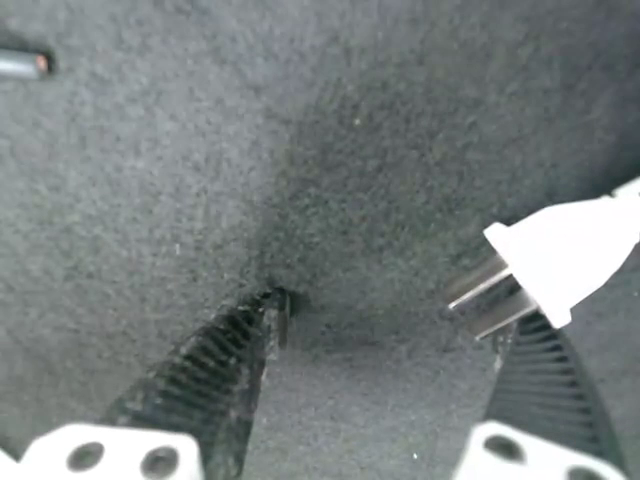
Input: Give me the depth of the point at [90, 367]. I need it in cm. Digits only.
Output: 16.8
Input: what's the real distance the point at [136, 187] to the point at [236, 384]
I need it in cm. Digits only.
Output: 6.5
Input: Let me know how far beyond the point at [236, 384] the point at [136, 187] sits along the viewing direction. I need it in cm. Digits only.
Output: 3.3
Input: The point at [116, 435] is how far from the camera? I need it in cm. Digits only.
Output: 7.4
Input: Tell me if the point at [184, 406] is beyond 16 centimetres from the camera. Return a boolean.
Output: False
Input: depth from camera for the point at [43, 87]
I need it in cm. Digits only.
Output: 11.5
